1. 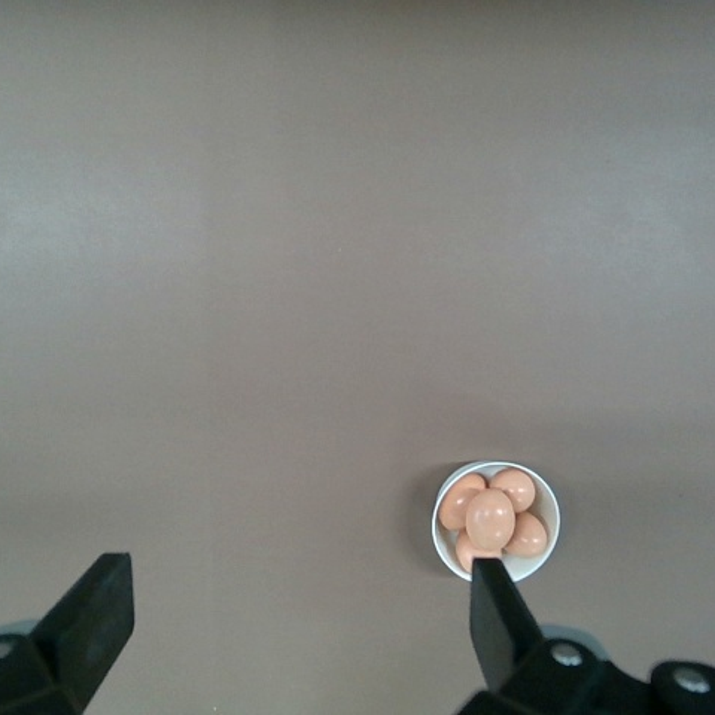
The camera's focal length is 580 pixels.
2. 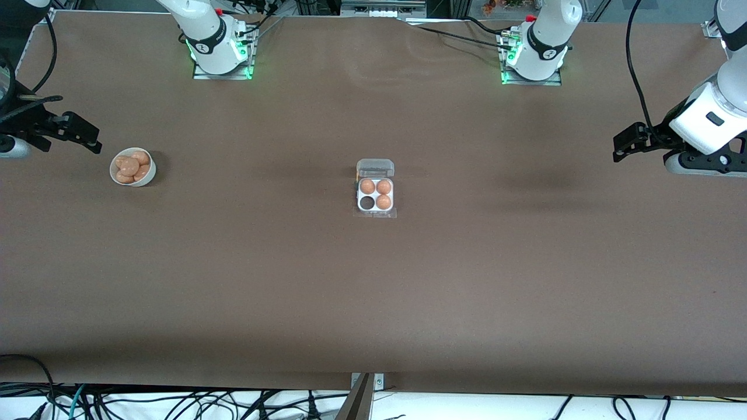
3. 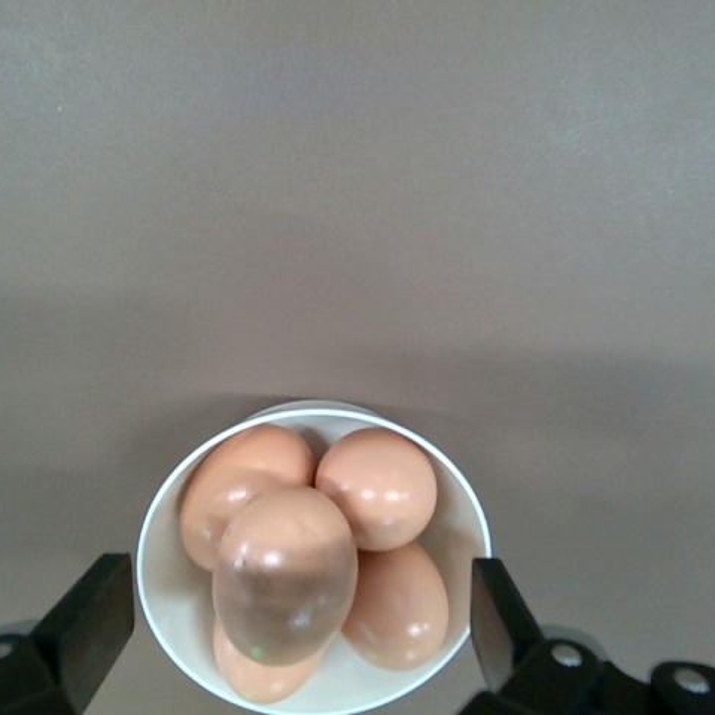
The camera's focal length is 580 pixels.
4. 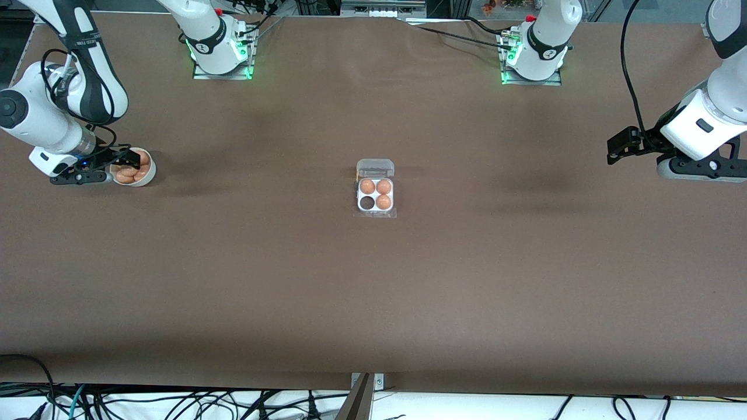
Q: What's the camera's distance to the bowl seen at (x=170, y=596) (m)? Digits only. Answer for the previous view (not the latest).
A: 0.206
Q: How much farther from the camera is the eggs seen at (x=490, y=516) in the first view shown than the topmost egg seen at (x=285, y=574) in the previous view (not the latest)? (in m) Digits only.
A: 0.349
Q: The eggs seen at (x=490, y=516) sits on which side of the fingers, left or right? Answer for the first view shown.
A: right
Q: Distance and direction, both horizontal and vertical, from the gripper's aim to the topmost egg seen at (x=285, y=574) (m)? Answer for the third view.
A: left by 0.006, then down by 0.000
